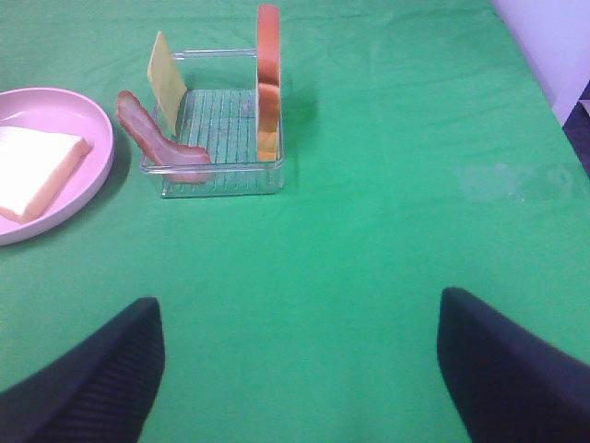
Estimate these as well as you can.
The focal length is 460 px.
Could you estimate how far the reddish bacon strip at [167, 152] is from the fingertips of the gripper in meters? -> The reddish bacon strip at [167, 152] is 0.359m away.
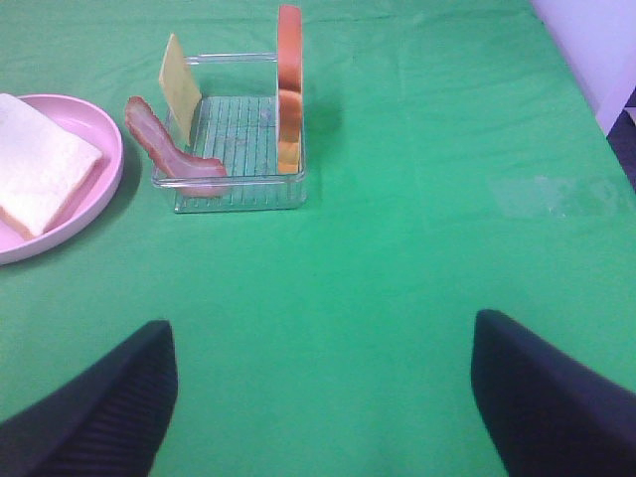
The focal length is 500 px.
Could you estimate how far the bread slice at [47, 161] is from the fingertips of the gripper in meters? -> The bread slice at [47, 161] is 0.434m away.
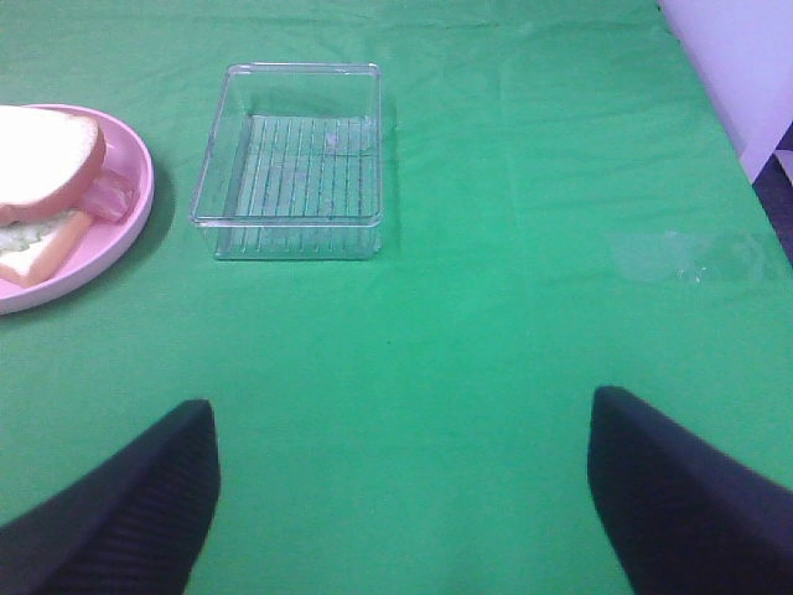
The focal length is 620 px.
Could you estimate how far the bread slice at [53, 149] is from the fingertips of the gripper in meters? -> The bread slice at [53, 149] is 0.427m away.
